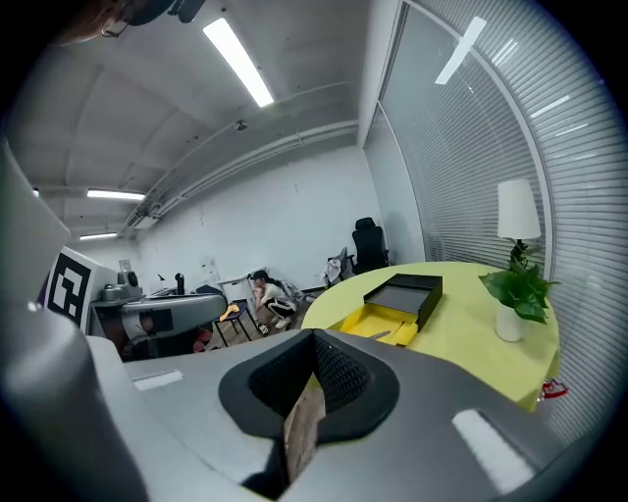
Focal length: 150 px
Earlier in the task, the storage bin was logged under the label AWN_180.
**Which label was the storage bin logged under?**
AWN_180

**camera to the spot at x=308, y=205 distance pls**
8.8 ft

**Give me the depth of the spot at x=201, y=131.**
6.6 ft

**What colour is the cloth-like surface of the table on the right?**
It is a yellow-green colour.

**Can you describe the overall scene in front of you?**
You are in an indoor room with white walls, ceiling lights and a partition with blinds on the right. A table in front of you holds an open container, a lamp and a leafy plant in a white pot. In the background there are a person sitting low down, some chairs and various pieces of equipment.

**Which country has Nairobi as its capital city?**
Kenya

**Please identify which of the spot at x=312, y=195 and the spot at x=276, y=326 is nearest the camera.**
the spot at x=276, y=326

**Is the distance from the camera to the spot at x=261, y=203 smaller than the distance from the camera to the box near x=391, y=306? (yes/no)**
no

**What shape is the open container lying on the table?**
Rectangular

